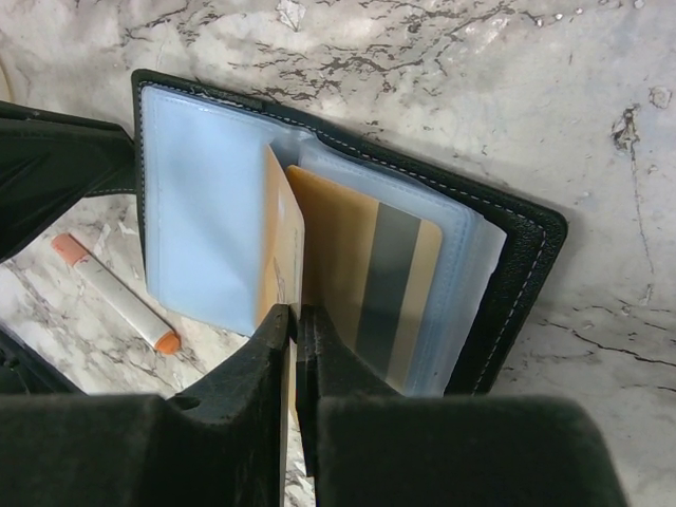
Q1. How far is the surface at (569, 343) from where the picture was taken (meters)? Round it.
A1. Maybe 0.12m.

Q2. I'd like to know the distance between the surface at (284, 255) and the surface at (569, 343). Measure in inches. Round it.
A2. roughly 3in

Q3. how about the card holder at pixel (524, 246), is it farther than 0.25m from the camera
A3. No

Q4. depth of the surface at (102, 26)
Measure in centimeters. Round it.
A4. Roughly 20cm.

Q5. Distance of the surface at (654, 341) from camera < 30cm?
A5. Yes

